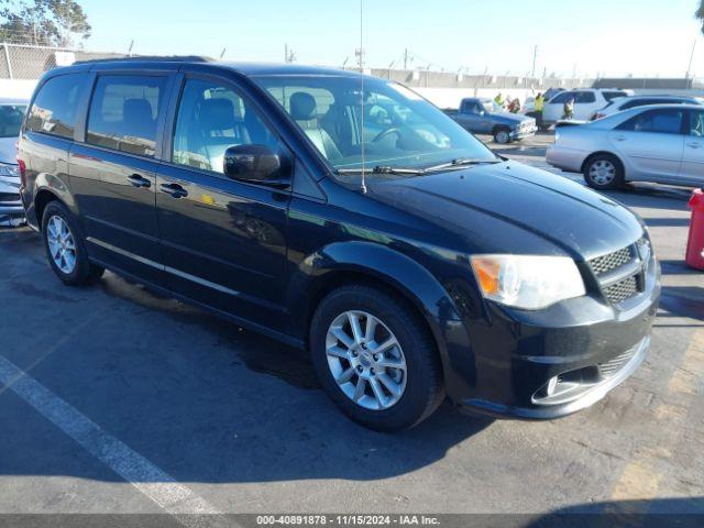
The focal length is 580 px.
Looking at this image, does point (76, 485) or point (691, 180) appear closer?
point (76, 485)

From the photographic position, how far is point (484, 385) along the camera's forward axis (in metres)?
2.73

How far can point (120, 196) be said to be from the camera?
14.3ft

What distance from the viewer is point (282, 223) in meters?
3.29

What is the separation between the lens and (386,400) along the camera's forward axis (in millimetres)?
3102

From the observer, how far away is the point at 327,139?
3.46 meters

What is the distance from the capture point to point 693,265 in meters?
6.04

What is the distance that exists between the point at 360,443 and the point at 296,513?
0.60m

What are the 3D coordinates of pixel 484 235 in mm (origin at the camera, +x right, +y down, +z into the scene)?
(626, -133, 2744)

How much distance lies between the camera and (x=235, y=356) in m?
4.04

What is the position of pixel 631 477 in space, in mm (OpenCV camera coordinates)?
(1356, 1037, 2814)

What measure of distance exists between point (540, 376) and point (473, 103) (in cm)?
1929

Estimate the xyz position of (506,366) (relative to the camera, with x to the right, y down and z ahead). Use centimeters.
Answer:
(70, 47, 265)

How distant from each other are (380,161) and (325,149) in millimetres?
364

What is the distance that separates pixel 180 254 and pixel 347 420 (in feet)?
5.36

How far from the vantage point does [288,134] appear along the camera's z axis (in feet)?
10.9

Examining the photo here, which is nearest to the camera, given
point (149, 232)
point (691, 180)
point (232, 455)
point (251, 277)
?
point (232, 455)

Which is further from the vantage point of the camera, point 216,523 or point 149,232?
point 149,232

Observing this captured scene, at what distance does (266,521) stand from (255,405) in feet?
3.17

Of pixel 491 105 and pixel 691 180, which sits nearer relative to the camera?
pixel 691 180

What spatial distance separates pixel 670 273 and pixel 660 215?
3177 millimetres

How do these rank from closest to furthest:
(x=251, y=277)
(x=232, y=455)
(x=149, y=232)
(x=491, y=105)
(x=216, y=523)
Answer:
(x=216, y=523) < (x=232, y=455) < (x=251, y=277) < (x=149, y=232) < (x=491, y=105)

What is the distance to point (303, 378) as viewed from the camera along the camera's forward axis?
12.3 feet
